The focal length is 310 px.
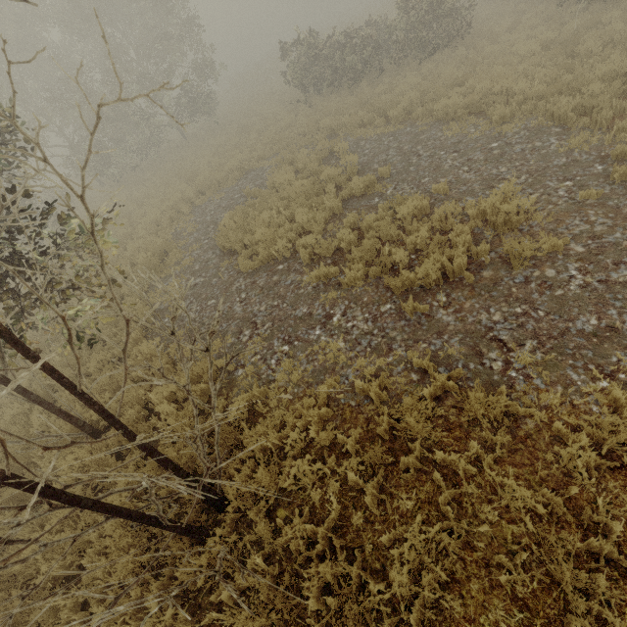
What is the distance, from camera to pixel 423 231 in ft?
22.3

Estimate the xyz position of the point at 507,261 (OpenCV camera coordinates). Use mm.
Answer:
(3528, -951, 5688)

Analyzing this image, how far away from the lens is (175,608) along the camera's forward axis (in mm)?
3975

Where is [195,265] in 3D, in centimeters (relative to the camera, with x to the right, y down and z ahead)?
(-404, -163, 1073)

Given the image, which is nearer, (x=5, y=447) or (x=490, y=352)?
(x=5, y=447)

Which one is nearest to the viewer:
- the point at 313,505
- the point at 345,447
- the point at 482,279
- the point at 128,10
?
the point at 313,505

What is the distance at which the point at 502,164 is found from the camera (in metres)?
8.22

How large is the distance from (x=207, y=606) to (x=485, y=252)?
718 centimetres

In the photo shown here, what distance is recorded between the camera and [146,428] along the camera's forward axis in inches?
242

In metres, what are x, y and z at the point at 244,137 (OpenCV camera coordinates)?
(-4.57, -11.65, 20.77)

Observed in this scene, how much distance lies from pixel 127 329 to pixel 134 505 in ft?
10.6

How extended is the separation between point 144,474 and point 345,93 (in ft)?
67.8

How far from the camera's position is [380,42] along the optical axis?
19.0m

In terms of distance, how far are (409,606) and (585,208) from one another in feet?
24.0

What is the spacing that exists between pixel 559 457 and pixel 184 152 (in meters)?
27.2

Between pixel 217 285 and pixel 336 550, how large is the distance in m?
7.28

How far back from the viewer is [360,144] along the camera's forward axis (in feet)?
42.1

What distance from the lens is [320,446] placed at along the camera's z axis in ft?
15.9

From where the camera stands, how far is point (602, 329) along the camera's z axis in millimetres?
4500

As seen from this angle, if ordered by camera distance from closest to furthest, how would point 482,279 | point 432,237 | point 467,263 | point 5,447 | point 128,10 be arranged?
point 5,447, point 482,279, point 467,263, point 432,237, point 128,10

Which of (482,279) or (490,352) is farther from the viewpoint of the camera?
(482,279)

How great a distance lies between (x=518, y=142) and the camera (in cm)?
863

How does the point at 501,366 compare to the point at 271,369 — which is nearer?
the point at 501,366
